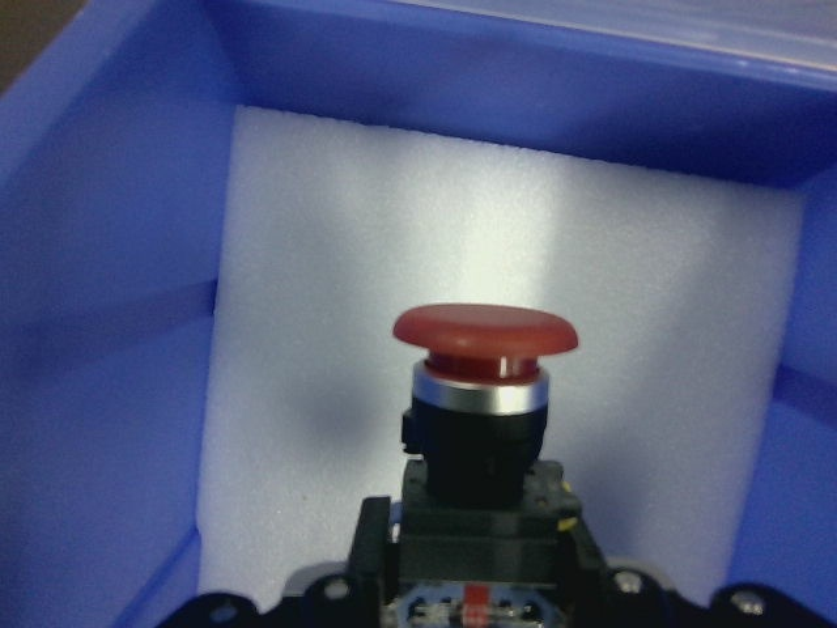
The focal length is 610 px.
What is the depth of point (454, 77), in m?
0.158
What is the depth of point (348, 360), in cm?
19.0
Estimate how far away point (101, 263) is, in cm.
12.0
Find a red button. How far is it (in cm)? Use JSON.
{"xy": [478, 343], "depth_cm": 12.4}
